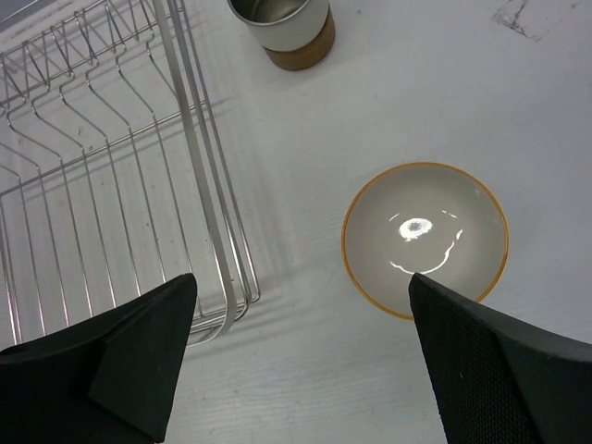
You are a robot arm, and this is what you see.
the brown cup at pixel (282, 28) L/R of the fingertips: left
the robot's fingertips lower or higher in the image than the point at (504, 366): higher
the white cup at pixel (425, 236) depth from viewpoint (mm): 304
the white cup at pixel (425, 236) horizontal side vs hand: right
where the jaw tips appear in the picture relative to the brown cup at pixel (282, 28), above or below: below
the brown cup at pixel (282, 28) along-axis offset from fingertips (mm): 211
